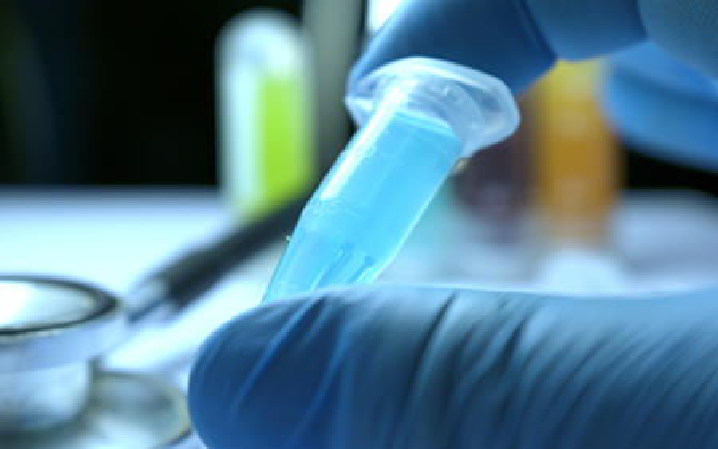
Q1. What is the true 3D distance from the tube cap located at 442,98 to the surface at 645,355?
A1. Roughly 1.2 inches

Q2. Let me know whether the surface at 409,291 is farther from the camera than 3 inches.
A2. Yep

Q3. Need depth of the tube cap located at 442,98 from the camera.
A3. Roughly 5.1 inches

Q4. camera to the plastic test tube located at 391,170 distance pls
A4. Roughly 5.0 inches

Q5. What depth does the camera see the surface at 431,91 at?
A5. Roughly 5.1 inches

Q6. closer one? the surface at 645,355 / the surface at 492,3
A6. The surface at 645,355

